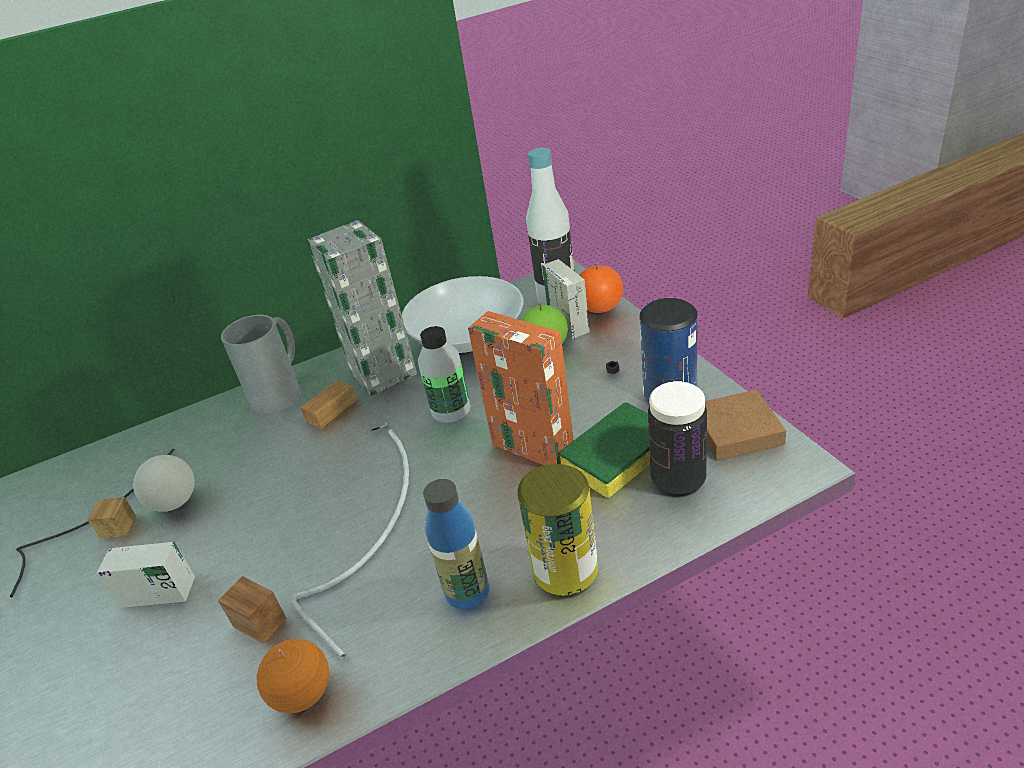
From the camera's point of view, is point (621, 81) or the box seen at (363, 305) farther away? point (621, 81)
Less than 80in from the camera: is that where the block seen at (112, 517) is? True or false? true
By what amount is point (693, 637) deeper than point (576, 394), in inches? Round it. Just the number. 18
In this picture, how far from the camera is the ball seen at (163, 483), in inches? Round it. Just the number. 36
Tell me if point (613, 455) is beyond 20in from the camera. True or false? true
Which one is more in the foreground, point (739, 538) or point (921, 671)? point (739, 538)
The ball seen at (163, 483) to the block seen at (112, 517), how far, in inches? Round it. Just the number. 3
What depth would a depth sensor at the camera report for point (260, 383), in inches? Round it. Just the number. 42
